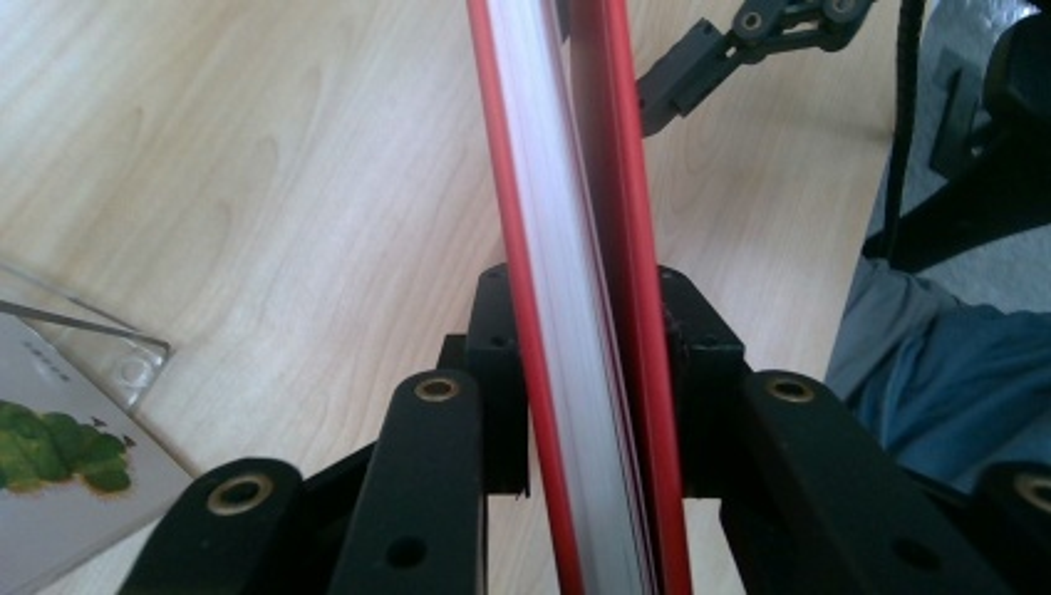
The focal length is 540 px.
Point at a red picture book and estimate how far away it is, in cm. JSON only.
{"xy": [563, 130], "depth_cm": 6.7}
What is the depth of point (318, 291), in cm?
27.9
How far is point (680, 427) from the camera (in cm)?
8.1
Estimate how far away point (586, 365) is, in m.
0.07
